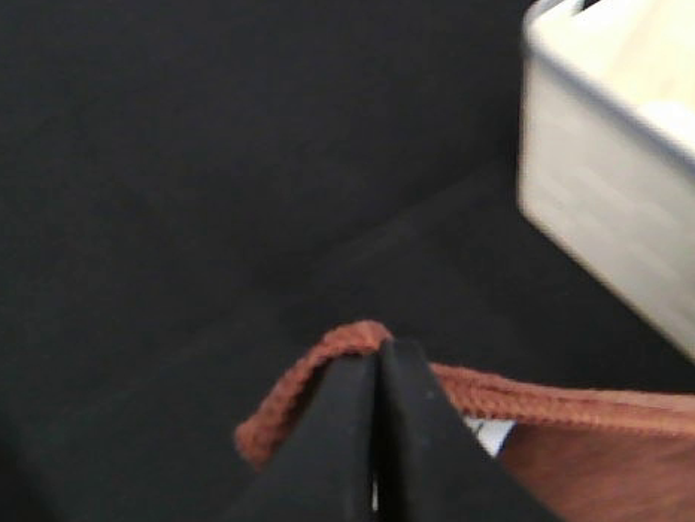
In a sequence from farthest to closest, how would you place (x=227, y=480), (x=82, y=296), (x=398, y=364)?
(x=82, y=296) → (x=227, y=480) → (x=398, y=364)

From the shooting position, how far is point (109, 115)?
0.768m

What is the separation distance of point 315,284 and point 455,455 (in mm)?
564

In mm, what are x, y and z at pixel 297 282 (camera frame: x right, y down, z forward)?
(-44, 19, 649)

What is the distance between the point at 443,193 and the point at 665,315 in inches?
8.68

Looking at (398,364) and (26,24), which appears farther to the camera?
(26,24)

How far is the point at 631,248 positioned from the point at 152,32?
57.5cm

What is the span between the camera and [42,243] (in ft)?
2.254

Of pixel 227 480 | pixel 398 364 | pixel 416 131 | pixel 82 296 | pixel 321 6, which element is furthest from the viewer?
pixel 321 6

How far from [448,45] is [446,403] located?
2.466ft

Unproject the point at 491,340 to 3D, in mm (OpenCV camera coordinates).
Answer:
(118, 65, 608)

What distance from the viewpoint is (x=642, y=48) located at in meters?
0.652

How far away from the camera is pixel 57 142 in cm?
75.2

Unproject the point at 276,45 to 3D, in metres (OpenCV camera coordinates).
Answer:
(-0.080, -0.241, 0.812)

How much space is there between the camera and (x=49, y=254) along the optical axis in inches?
26.79

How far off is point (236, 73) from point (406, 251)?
293 millimetres

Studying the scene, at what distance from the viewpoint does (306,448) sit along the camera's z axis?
0.087 m

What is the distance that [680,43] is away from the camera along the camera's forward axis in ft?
2.199

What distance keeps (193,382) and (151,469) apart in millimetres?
70

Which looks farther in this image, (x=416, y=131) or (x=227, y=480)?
(x=416, y=131)

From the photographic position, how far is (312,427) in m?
0.092

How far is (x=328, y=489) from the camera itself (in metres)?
0.078

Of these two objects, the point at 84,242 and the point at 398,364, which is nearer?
the point at 398,364
